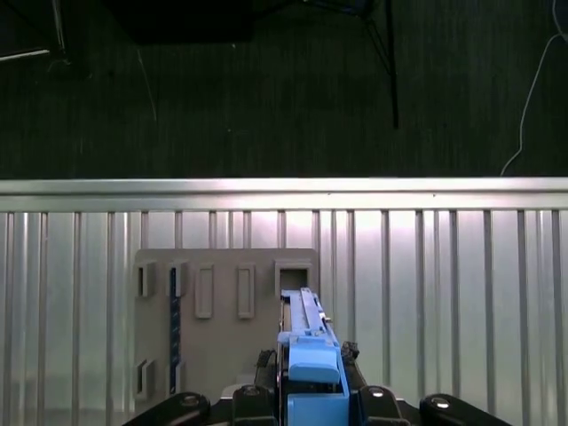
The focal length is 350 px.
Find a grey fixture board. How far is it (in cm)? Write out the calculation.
Location: (227, 288)
Edges: (225, 250), (226, 385)
Size in the image = sqrt((226 - 225)^2 + (385 - 250)^2) = 135 px
Actual size ≈ 15.1 cm
Distance = focal length * actual size / size in the image = 350 * 15.1 / 135 = 39.1 cm
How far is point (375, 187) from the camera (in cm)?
40.3
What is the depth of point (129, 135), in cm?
121.4
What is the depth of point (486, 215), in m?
0.404
